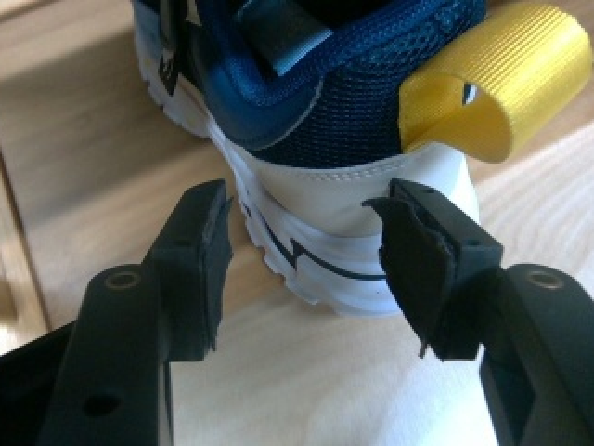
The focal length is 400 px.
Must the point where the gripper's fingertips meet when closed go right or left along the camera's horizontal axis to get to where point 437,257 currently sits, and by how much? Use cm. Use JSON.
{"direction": "right", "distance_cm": 2.8}

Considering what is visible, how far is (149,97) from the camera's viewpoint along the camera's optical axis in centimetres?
20.4

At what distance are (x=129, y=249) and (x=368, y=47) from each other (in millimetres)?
129

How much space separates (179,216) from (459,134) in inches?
2.57

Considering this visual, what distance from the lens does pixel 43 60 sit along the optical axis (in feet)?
0.70

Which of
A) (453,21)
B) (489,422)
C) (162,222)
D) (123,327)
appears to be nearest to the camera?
(123,327)

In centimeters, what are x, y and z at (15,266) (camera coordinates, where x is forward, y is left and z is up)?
(16.5, 12.0, -1.9)

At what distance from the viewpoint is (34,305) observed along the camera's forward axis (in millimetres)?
159

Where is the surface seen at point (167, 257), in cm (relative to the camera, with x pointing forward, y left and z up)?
(7.7, 2.5, -0.7)

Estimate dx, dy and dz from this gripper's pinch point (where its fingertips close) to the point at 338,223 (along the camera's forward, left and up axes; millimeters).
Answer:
(16, -12, -5)

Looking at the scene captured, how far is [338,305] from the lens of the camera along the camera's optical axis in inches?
6.04

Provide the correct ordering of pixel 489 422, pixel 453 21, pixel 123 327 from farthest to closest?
pixel 489 422 → pixel 453 21 → pixel 123 327

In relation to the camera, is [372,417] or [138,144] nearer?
[372,417]

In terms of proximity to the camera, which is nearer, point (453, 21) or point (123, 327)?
point (123, 327)

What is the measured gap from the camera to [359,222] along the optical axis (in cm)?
12.3

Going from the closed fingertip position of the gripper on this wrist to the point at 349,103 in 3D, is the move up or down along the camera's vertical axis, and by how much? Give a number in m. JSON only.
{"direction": "up", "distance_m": 0.027}

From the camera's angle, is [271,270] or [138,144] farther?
[138,144]

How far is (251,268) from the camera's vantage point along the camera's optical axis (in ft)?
0.55

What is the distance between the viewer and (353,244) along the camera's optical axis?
0.422 feet

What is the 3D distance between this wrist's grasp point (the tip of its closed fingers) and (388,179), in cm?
2.6

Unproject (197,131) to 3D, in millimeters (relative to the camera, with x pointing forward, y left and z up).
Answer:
(189, 47, 44)

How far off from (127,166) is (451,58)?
153mm

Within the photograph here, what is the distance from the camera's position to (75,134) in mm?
195

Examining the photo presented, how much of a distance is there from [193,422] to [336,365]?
0.195 feet

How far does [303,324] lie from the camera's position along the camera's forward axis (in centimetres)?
16.6

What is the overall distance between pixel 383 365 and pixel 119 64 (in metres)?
0.20

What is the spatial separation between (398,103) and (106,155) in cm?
14.5
